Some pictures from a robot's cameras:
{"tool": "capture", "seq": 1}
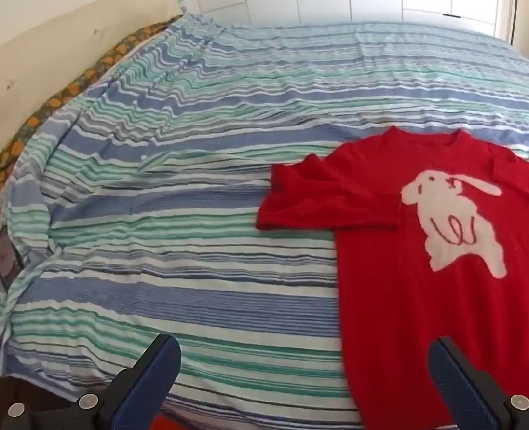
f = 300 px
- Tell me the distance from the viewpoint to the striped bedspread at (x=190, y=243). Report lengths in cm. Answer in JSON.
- {"value_cm": 42.8}
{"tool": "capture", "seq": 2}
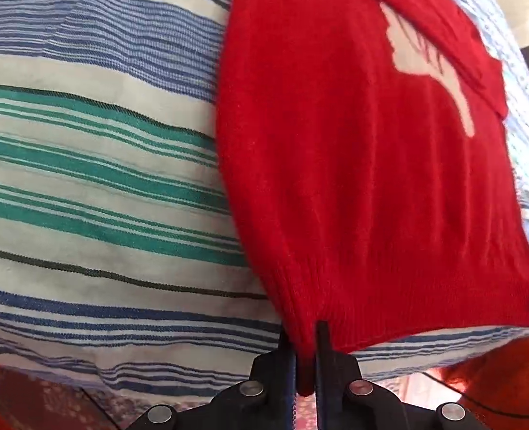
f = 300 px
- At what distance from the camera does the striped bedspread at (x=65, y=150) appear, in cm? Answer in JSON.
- {"value_cm": 9.9}
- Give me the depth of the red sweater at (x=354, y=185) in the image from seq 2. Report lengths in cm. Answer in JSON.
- {"value_cm": 14.5}
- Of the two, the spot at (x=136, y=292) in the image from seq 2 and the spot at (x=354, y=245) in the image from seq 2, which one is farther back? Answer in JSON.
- {"value": "spot at (x=354, y=245) in the image from seq 2"}
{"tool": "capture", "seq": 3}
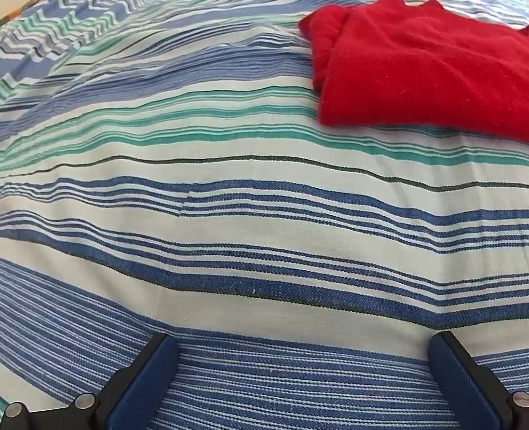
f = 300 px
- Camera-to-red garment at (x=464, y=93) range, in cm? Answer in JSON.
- {"value_cm": 11.5}
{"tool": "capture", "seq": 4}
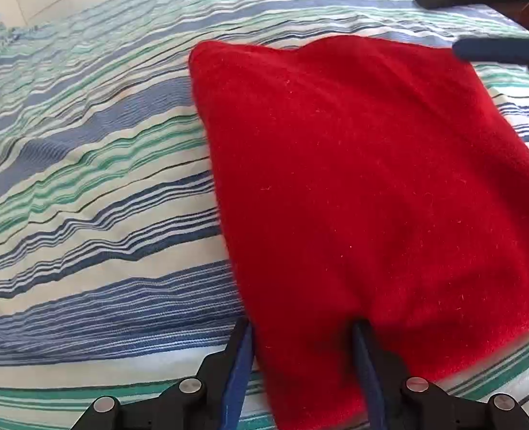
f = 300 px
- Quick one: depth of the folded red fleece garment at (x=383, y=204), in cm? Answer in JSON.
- {"value_cm": 10.6}
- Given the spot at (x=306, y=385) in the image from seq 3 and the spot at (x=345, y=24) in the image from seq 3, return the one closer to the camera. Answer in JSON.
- {"value": "spot at (x=306, y=385) in the image from seq 3"}
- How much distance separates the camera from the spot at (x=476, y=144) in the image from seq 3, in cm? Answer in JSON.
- {"value_cm": 11.1}
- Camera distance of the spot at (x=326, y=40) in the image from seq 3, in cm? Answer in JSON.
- {"value_cm": 16.4}
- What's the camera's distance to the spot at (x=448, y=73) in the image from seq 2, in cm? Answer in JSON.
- {"value_cm": 22.9}
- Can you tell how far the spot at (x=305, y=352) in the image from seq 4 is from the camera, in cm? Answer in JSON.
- {"value_cm": 9.3}
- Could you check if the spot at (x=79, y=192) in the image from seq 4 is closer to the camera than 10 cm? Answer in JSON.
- {"value": false}
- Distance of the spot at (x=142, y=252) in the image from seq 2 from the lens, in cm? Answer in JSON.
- {"value_cm": 11.2}
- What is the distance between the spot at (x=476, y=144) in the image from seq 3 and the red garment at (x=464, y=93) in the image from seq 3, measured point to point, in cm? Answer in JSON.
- {"value_cm": 2.8}
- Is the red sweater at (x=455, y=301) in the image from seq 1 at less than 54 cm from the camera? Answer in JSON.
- {"value": true}
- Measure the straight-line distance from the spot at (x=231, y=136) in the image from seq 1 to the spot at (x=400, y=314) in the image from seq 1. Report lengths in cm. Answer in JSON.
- {"value_cm": 49.0}
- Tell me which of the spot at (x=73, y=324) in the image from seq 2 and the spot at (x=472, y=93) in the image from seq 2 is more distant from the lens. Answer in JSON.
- {"value": "spot at (x=472, y=93) in the image from seq 2"}
